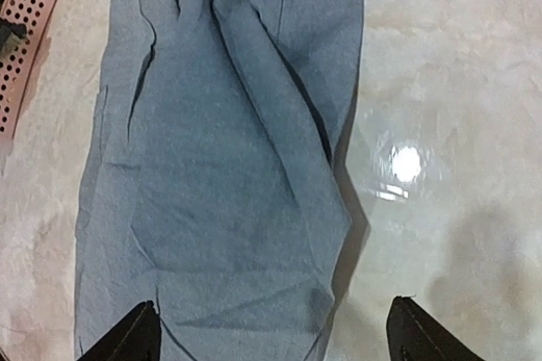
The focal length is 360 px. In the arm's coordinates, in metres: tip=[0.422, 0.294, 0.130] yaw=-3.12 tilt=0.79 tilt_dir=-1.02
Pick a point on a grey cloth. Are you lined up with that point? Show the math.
Grey cloth: at (213, 218)
Spot straight below the gripper: (366, 266)
Offset right in the image ≈ -0.087 m
Offset up in the image ≈ 0.032 m
Image right, in the arm's axes = (cos(yaw), sin(yaw)) = (cos(-3.12), sin(-3.12)) = (-1.000, -0.022)
Image up, in the arm's axes = (-sin(yaw), cos(yaw)) = (0.022, -1.000)
Move = offset right · image right + offset up · image up = -0.087 · (-1.000, -0.022) + 0.032 · (0.022, -1.000) = (0.088, -0.030) m
Goal = tip + move = (0.422, 0.294) + (0.088, -0.030) = (0.510, 0.264) m
Length of the move = √(0.088² + (-0.030)²) = 0.093 m
Lined up (within 0.02 m)? 0.093 ≥ 0.02, so no
